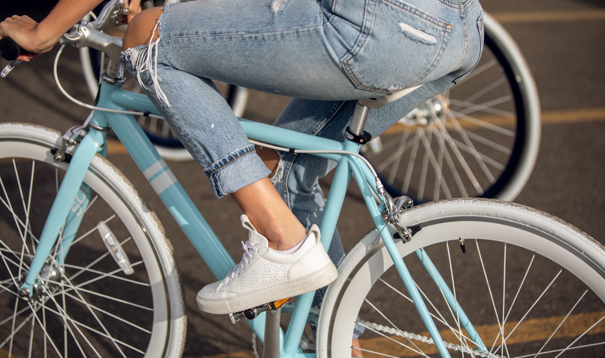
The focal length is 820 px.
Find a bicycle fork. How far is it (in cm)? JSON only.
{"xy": [64, 208], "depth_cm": 176.9}
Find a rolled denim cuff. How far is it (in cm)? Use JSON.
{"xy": [236, 171], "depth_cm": 151.7}
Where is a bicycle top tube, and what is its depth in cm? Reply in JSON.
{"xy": [246, 124], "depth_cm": 165.0}
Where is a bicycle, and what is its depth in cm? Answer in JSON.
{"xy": [439, 133], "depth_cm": 273.7}
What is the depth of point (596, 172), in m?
2.861
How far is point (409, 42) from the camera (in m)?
1.393
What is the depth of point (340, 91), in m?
1.463
